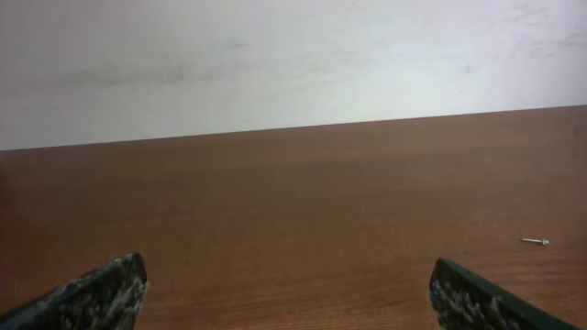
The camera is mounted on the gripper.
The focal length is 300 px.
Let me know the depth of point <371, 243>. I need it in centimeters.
33.2 centimeters
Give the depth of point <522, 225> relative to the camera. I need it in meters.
0.345 meters
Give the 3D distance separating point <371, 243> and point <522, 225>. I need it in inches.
7.2 inches
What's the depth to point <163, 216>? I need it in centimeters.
39.1 centimeters
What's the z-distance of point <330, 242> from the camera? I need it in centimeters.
33.7 centimeters
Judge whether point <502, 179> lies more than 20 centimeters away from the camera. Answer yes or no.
yes
